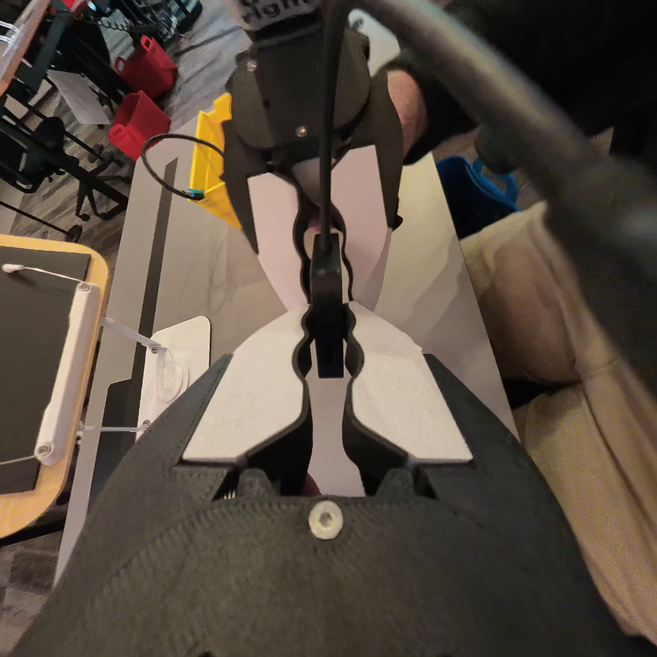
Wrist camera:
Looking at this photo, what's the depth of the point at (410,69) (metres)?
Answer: 0.198 metres
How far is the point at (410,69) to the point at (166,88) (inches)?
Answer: 142.2 inches
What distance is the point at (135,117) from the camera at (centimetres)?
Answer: 216.4 centimetres
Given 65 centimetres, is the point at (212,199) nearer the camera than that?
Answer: Yes
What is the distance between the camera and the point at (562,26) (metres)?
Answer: 0.216 metres
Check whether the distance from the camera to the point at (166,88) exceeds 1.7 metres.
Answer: Yes
